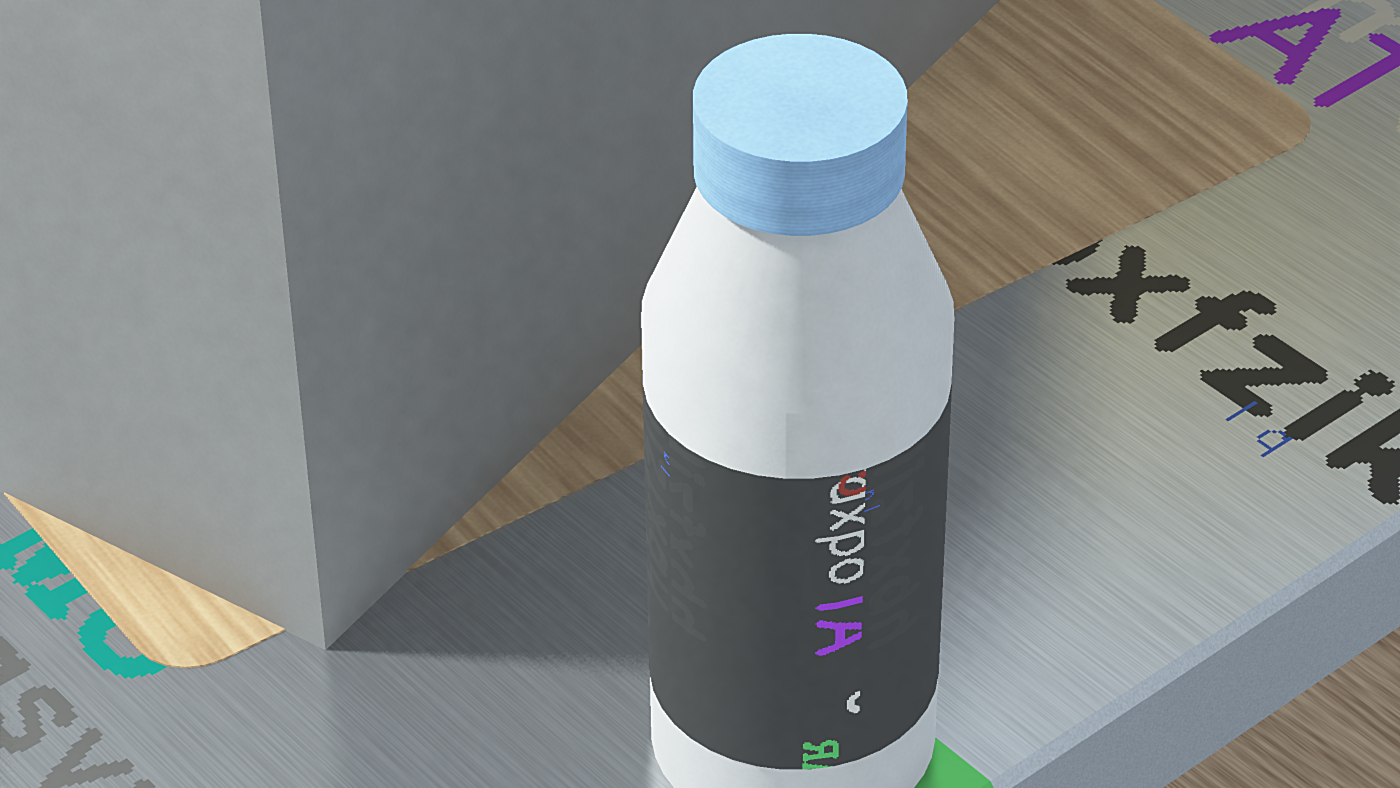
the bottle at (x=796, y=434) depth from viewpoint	54.7 centimetres
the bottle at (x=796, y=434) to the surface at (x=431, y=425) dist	10.7 centimetres
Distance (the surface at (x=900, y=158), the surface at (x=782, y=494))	5.3 centimetres
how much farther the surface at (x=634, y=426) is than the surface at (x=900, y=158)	13.8 centimetres
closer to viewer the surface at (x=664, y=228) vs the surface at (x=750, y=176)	the surface at (x=750, y=176)
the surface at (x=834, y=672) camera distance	57.9 centimetres
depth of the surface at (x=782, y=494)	55.4 centimetres
